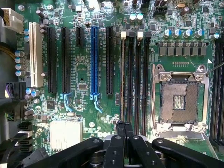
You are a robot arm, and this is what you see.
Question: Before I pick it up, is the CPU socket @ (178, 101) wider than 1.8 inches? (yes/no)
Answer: Yes

